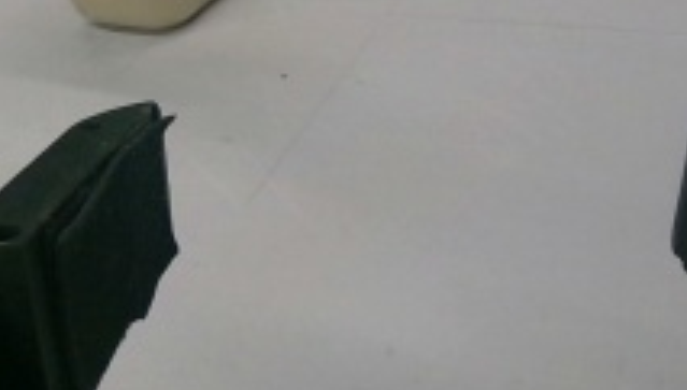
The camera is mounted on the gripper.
**Question:** Range to the spot at pixel (214, 375) (cm)? Roughly is fine.
**Answer:** 21 centimeters

**Question:** Range to the spot at pixel (559, 365) (cm)? Roughly is fine.
**Answer:** 19 centimeters

**Question:** Range to the spot at pixel (88, 272) (cm)? Roughly is fine.
**Answer:** 8 centimeters

**Question:** Range to the spot at pixel (569, 207) (cm)? Roughly is fine.
**Answer:** 23 centimeters

**Question:** Range to the spot at pixel (4, 307) (cm)? Roughly is fine.
**Answer:** 7 centimeters

